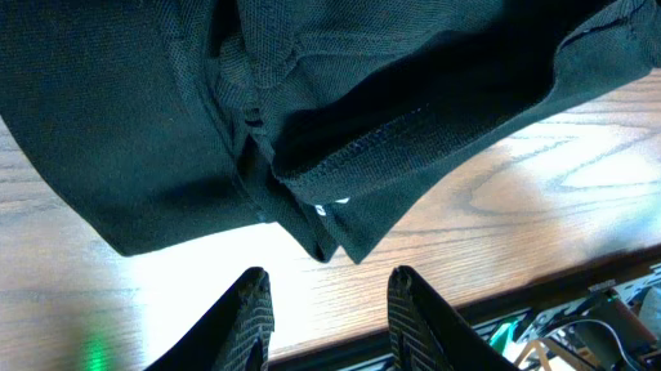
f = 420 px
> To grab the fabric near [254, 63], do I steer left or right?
left
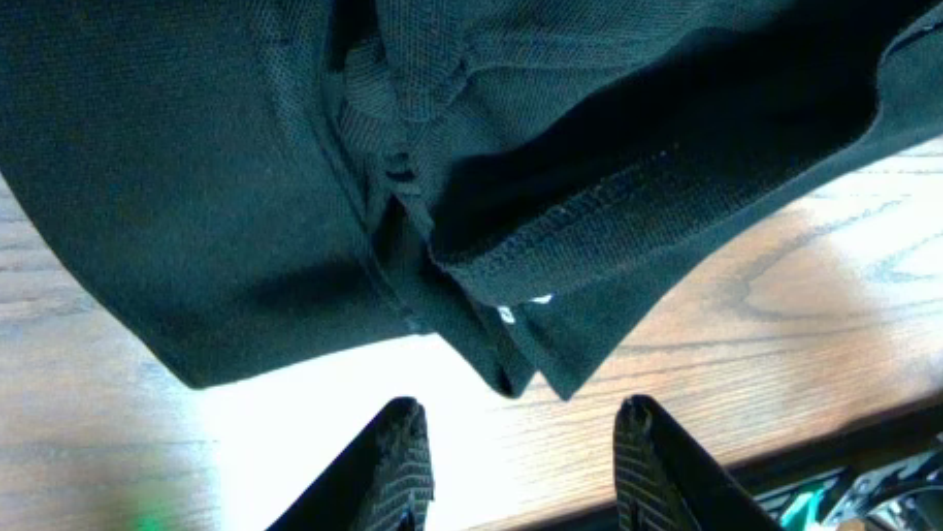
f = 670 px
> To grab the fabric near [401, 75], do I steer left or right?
left
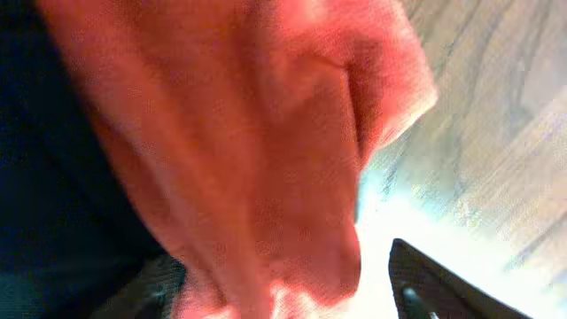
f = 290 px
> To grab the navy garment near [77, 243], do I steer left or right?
left
